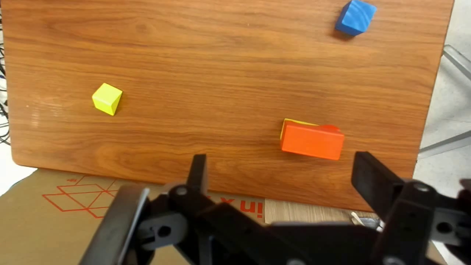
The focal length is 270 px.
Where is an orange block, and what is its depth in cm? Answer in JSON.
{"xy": [311, 140], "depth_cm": 31.9}
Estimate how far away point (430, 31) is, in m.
0.336
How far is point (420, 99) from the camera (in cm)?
35.4
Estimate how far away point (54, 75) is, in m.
0.402
